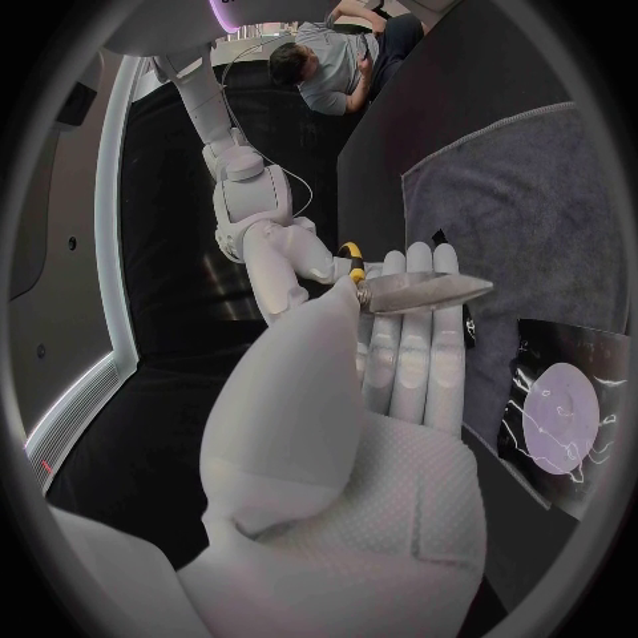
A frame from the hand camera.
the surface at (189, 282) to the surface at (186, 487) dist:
98.3 centimeters
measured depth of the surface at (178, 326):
111.2 centimeters
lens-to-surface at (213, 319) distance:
114.5 centimeters
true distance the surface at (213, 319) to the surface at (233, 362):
28.1 centimeters
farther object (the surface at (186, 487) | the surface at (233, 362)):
the surface at (233, 362)
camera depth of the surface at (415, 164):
23.2 centimeters
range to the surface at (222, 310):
113.5 centimeters
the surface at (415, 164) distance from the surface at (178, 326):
152.4 centimeters
